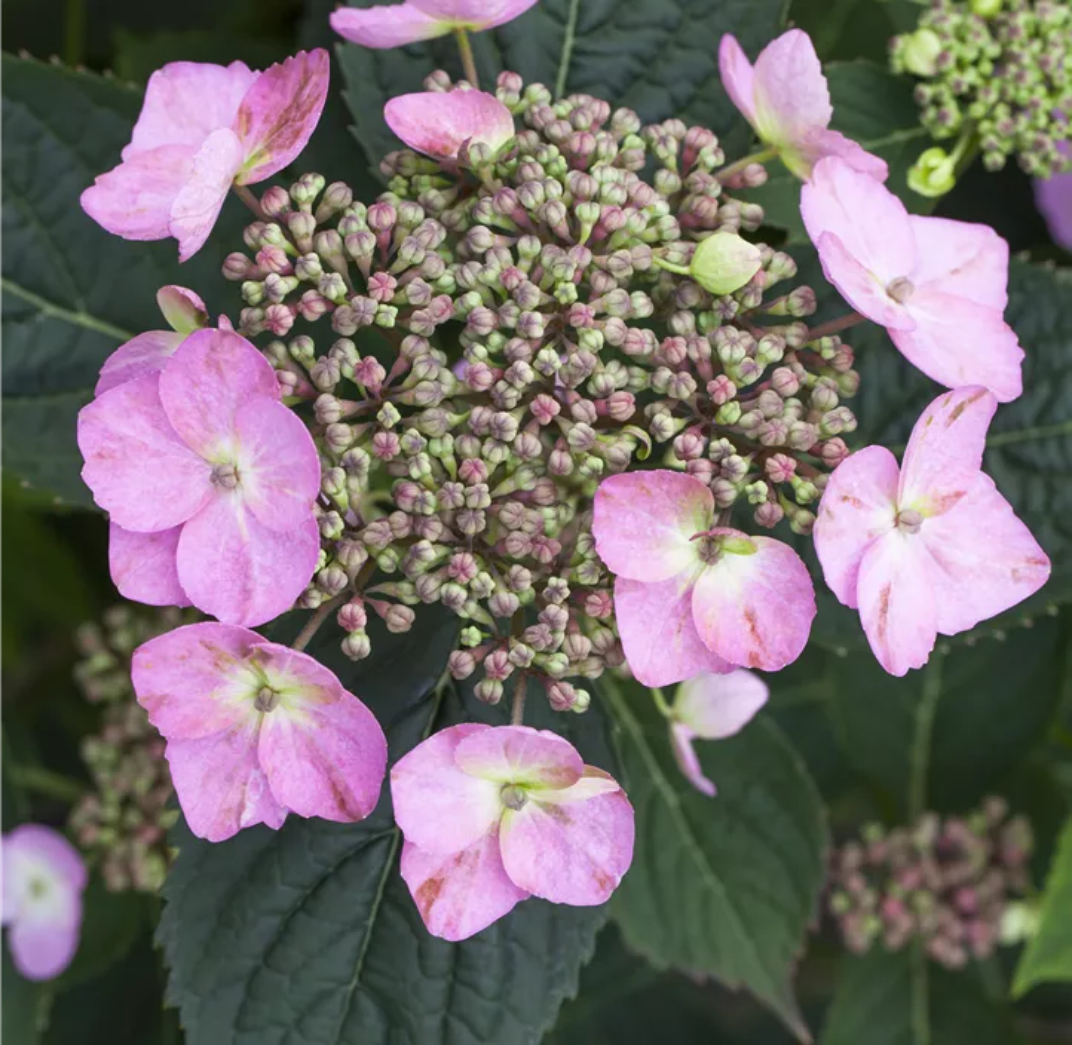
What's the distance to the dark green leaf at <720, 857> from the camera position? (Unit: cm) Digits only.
29.7
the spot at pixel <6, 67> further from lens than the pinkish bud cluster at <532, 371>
yes
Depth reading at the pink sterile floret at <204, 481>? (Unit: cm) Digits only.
21.3
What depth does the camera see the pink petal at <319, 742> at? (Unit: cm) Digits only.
21.3
